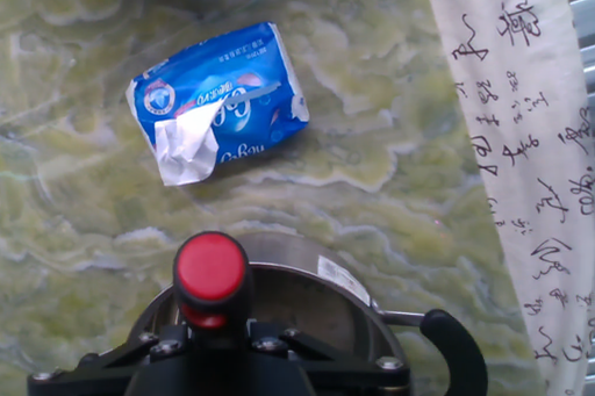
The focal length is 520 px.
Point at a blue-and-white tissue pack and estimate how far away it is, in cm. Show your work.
Pixel: (217, 105)
Edges: (145, 136), (292, 69)
Apparent size = √((292 - 145)² + (136 - 69)²) = 162 px
Actual size ≈ 14.2 cm
Depth = focal length · actual size / apparent size = 520 · 14.2 / 162 = 45.6 cm
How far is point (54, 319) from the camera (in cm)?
59.1
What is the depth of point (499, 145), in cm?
46.0
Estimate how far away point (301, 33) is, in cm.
46.9
